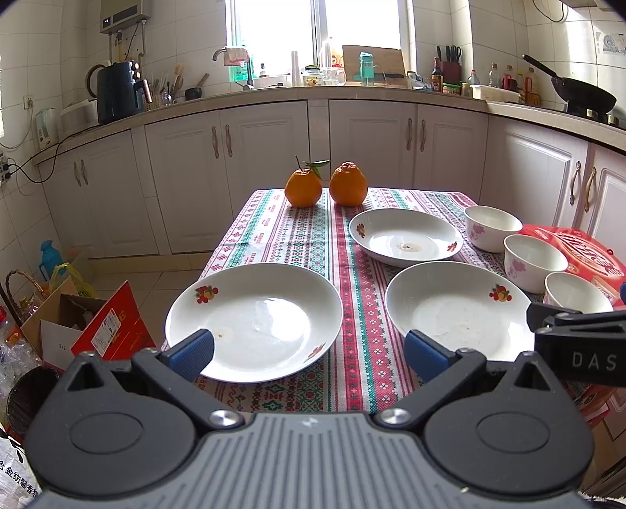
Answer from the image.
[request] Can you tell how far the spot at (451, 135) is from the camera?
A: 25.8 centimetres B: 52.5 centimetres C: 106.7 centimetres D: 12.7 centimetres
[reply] C: 106.7 centimetres
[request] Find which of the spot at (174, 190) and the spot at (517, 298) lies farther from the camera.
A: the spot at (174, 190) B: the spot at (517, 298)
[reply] A: the spot at (174, 190)
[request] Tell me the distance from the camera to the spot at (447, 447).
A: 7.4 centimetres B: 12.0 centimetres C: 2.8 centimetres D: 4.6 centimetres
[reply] D: 4.6 centimetres
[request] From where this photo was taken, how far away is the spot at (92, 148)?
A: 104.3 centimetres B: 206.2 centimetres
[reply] A: 104.3 centimetres
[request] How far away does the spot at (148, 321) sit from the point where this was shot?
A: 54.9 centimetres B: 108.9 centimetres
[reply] B: 108.9 centimetres
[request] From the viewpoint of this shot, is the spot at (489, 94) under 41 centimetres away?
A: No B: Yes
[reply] A: No
